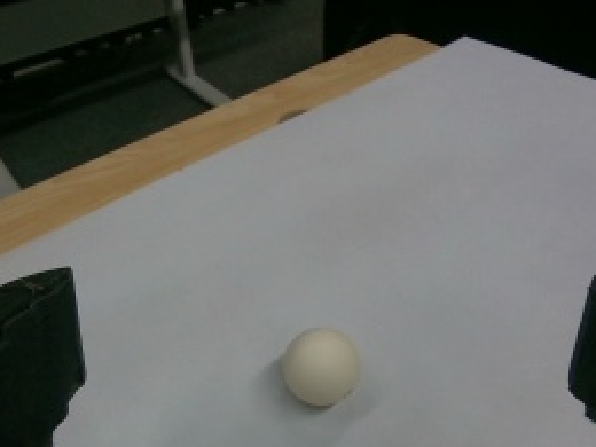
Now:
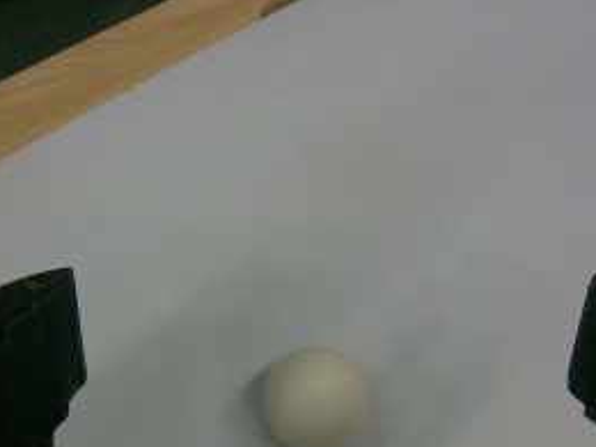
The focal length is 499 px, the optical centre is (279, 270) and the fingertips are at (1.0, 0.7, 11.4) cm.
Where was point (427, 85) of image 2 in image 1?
[409, 166]
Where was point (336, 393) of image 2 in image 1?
[331, 353]
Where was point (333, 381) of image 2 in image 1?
[329, 345]
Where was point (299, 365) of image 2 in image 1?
[304, 339]
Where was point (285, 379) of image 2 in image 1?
[293, 349]
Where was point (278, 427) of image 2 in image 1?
[290, 383]
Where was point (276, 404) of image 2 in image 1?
[288, 363]
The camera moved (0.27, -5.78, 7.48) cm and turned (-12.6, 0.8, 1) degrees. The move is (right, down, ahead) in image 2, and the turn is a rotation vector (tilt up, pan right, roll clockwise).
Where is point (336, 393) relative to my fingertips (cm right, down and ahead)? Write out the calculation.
Same point in image 1: (331, 353)
Lens distortion: small
Corrected for the turn = (331, 353) rotated by (12.6, -0.8, -1) degrees = (324, 242)
Disparity in y = 242 - 393 = -151 px
Pixels from centre = 242 - 270 = -28 px
Depth = (focal length * move down - pixels from centre * move ahead) / disparity = (499 * (-5.78) - (-28) * 7.48) / (-151) = (-2884.22 - (-209.44)) / (-151) = -2674.78 / (-151) = 17.7 cm
Right of the camera = (x - centre x) * depth / focal length = (336 - 279) * 17.7 / 499 = 2.0 cm
Down from the camera = (y - centre y) * depth / focal length = (393 - 270) * 17.7 / 499 = 4.4 cm
From the fingertips = (right, down, depth) - fingertips = (2.0, 4.4, 17.7) - (1.0, 0.7, 11.4) = (1.0, 3.7, 6.3) cm
Between the fingers? no
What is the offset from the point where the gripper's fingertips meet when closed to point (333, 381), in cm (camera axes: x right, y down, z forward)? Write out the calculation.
Same point in image 1: (329, 345)
Lens distortion: small
Corrected for the turn = (329, 345) rotated by (12.6, -0.8, -1) degrees = (322, 234)
Disparity in y = 234 - 381 = -147 px
Pixels from centre = 234 - 270 = -36 px
Depth = (focal length * move down - pixels from centre * move ahead) / disparity = (499 * (-5.78) - (-36) * 7.48) / (-147) = (-2884.22 - (-269.28)) / (-147) = -2614.94 / (-147) = 17.8 cm
Right of the camera = (x - centre x) * depth / focal length = (333 - 279) * 17.8 / 499 = 1.9 cm
Down from the camera = (y - centre y) * depth / focal length = (381 - 270) * 17.8 / 499 = 4.0 cm
From the fingertips = (right, down, depth) - fingertips = (1.9, 4.0, 17.8) - (1.0, 0.7, 11.4) = (0.9, 3.3, 6.4) cm
Between the fingers? no
